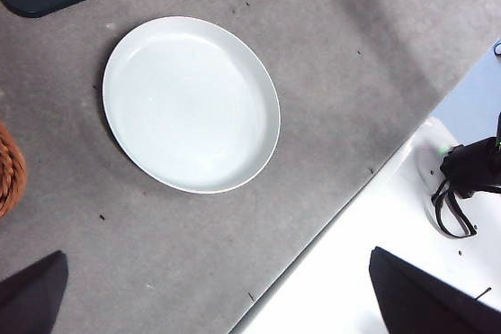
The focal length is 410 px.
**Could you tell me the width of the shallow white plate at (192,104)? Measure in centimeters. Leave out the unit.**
19

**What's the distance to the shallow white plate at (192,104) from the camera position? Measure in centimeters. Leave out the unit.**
42

